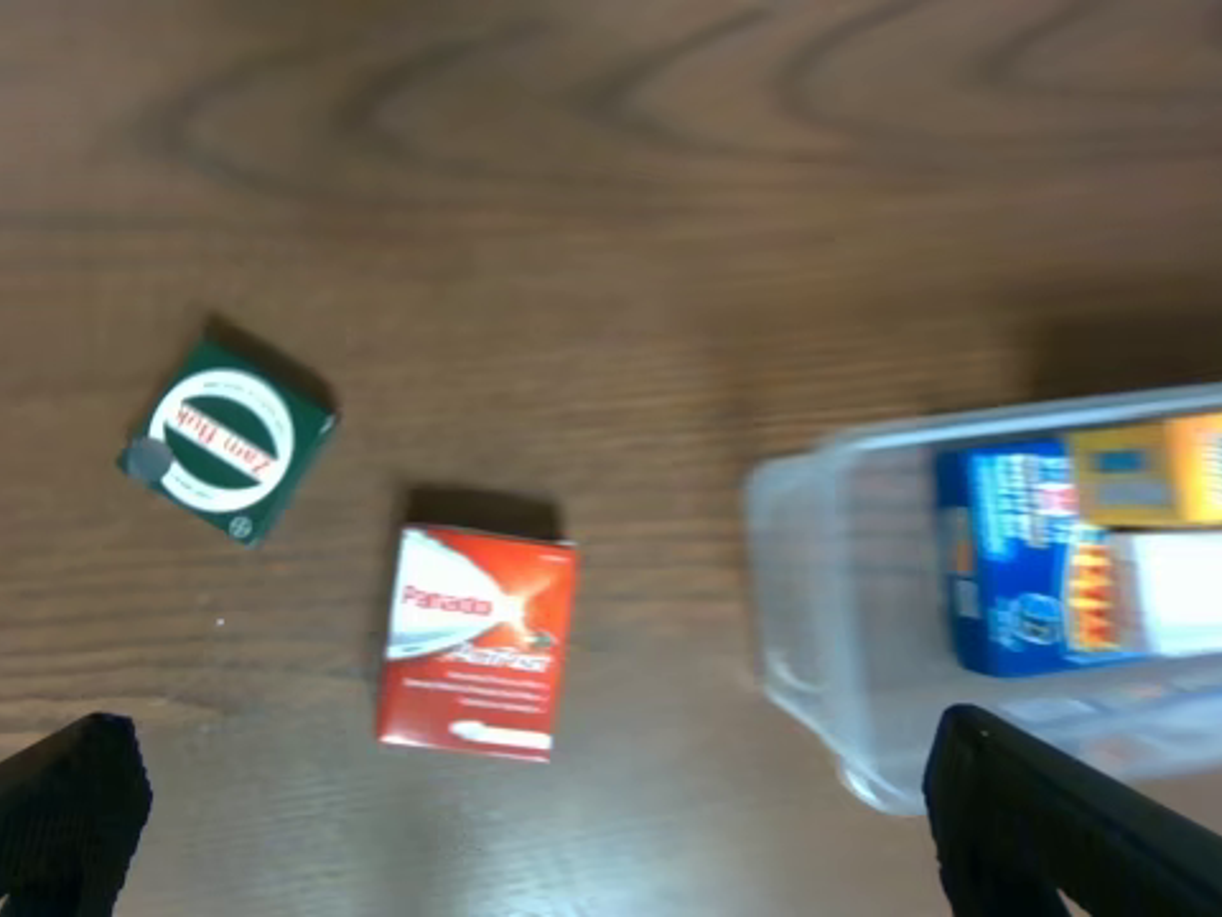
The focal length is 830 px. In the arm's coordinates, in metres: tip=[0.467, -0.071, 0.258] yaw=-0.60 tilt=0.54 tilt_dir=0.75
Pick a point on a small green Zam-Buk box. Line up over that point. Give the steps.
Small green Zam-Buk box: at (230, 441)
Going straight down, the gripper lands at: (435, 582)
Offset right in the picture ≈ -0.084 m
Offset up in the picture ≈ 0.057 m
Picture right, in the arm's axes = (cos(yaw), sin(yaw)) = (cos(-0.60), sin(-0.60)) = (0.825, -0.565)
Picture up, in the arm's axes = (-sin(yaw), cos(yaw)) = (0.565, 0.825)
Move = offset right × picture right + offset up × picture up = -0.084 × (0.825, -0.565) + 0.057 × (0.565, 0.825) = (-0.037, 0.094) m
Goal = tip + move = (0.467, -0.071) + (-0.037, 0.094) = (0.430, 0.023) m
Distance to move = √((-0.037)² + 0.094²) = 0.101 m
Lined up before moving (within 0.02 m)? 0.101 ≥ 0.02, so no
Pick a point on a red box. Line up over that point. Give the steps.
Red box: at (484, 589)
Going straight down, the gripper lands at: (435, 582)
Offset right in the picture ≈ 0.020 m
Offset up in the picture ≈ -0.002 m
Picture right, in the arm's axes = (cos(yaw), sin(yaw)) = (cos(-0.60), sin(-0.60)) = (0.825, -0.565)
Picture up, in the arm's axes = (-sin(yaw), cos(yaw)) = (0.565, 0.825)
Move = offset right × picture right + offset up × picture up = 0.020 × (0.825, -0.565) + (-0.002) × (0.565, 0.825) = (0.015, -0.013) m
Goal = tip + move = (0.467, -0.071) + (0.015, -0.013) = (0.482, -0.084) m
Distance to move = √(0.015² + (-0.013)²) = 0.01985 m
Lined up before moving (within 0.02 m)? 0.01985 < 0.02, so yes
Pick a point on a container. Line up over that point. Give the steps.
Container: at (1162, 717)
Going straight down, the gripper lands at: (435, 582)
Offset right in the picture ≈ 0.348 m
Offset up in the picture ≈ -0.067 m
Picture right, in the arm's axes = (cos(yaw), sin(yaw)) = (cos(-0.60), sin(-0.60)) = (0.825, -0.565)
Picture up, in the arm's axes = (-sin(yaw), cos(yaw)) = (0.565, 0.825)
Move = offset right × picture right + offset up × picture up = 0.348 × (0.825, -0.565) + (-0.067) × (0.565, 0.825) = (0.249, -0.252) m
Goal = tip + move = (0.467, -0.071) + (0.249, -0.252) = (0.716, -0.323) m
Distance to move = √(0.249² + (-0.252)²) = 0.354 m
Lined up before moving (within 0.02 m)? 0.354 ≥ 0.02, so no
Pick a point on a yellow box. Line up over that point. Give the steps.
Yellow box: at (1207, 469)
Going straight down, the gripper lands at: (435, 582)
Offset right in the picture ≈ 0.294 m
Offset up in the picture ≈ 0.047 m
Picture right, in the arm's axes = (cos(yaw), sin(yaw)) = (cos(-0.60), sin(-0.60)) = (0.825, -0.565)
Picture up, in the arm's axes = (-sin(yaw), cos(yaw)) = (0.565, 0.825)
Move = offset right × picture right + offset up × picture up = 0.294 × (0.825, -0.565) + 0.047 × (0.565, 0.825) = (0.269, -0.127) m
Goal = tip + move = (0.467, -0.071) + (0.269, -0.127) = (0.736, -0.198) m
Distance to move = √(0.269² + (-0.127)²) = 0.297 m
Lined up before moving (within 0.02 m)? 0.297 ≥ 0.02, so no
